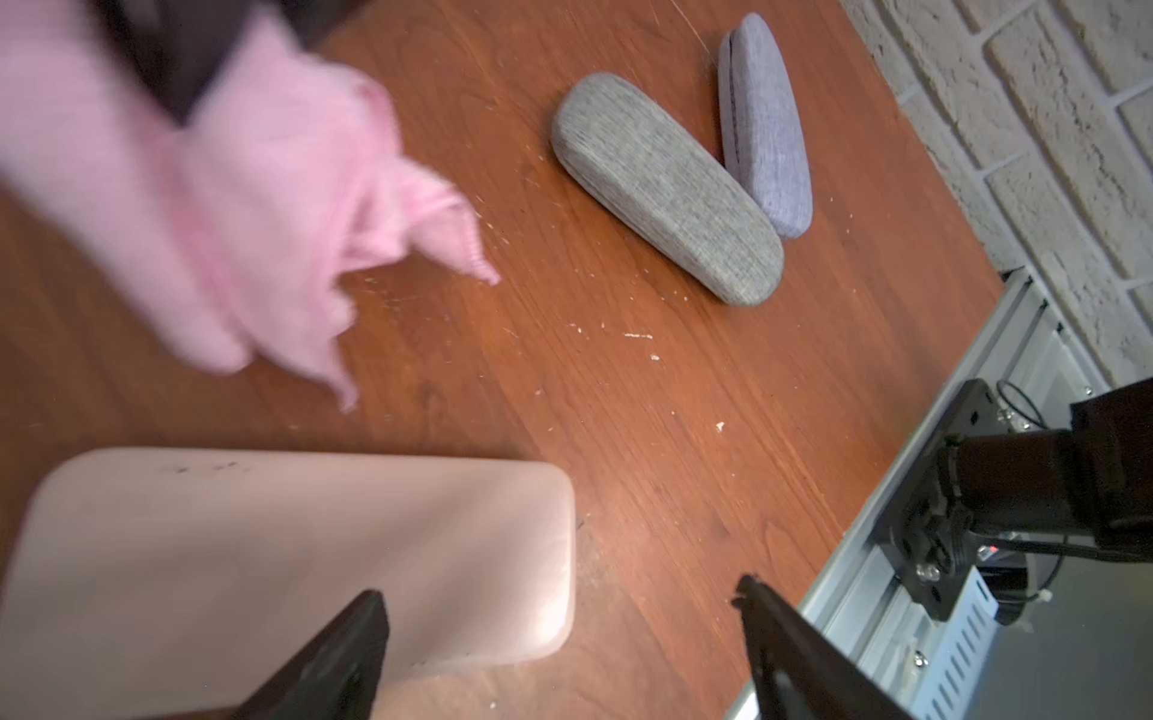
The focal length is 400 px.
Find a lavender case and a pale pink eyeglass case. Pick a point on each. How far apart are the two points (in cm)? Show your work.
Lavender case: at (765, 118), depth: about 26.6 cm
Pale pink eyeglass case: at (281, 548), depth: about 13.3 cm
Difference in the image plane: about 30.7 cm
Depth difference = 26.6 - 13.3 = 13.3 cm
Total distance = sqrt(difference in the image plane^2 + depth difference^2) = sqrt(30.7^2 + 13.3^2) = 33.5 cm
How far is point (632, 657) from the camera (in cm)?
19.0
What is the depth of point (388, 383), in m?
0.17
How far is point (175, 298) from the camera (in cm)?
10.3
